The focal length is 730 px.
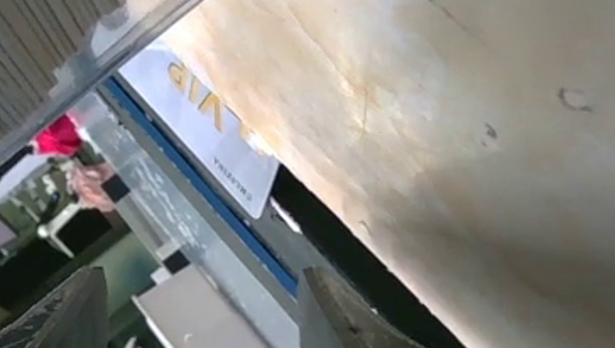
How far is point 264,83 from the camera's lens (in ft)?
0.455

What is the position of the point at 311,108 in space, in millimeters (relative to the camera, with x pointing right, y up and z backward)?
(0, 11, -126)

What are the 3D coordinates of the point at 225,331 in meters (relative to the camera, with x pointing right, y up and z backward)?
(-0.070, -0.132, -0.607)

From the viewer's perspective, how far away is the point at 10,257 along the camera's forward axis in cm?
405.4

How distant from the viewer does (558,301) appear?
0.323ft

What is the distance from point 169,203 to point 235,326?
0.604 ft

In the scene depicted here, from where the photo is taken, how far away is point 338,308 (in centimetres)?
12.0

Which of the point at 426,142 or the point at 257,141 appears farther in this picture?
the point at 257,141

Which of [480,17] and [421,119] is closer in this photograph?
[480,17]

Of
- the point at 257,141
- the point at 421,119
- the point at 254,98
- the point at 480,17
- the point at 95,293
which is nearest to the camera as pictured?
the point at 480,17

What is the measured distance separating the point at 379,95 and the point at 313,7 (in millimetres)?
15

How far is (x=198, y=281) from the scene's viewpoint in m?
0.620

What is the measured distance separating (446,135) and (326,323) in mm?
38

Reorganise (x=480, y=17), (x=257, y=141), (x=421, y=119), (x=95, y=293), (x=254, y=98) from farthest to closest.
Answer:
(x=257, y=141), (x=254, y=98), (x=95, y=293), (x=421, y=119), (x=480, y=17)

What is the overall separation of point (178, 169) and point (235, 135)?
0.303ft

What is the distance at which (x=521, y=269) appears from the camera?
0.331 feet

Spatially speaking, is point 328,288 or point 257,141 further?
point 257,141

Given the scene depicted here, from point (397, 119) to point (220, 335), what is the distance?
0.532m

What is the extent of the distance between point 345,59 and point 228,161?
12.0cm

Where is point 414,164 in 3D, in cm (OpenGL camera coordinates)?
(1.5, 0.1, -10.6)

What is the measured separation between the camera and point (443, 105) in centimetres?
8.7

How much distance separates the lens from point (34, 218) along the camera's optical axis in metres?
3.577

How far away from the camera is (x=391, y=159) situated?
113 mm
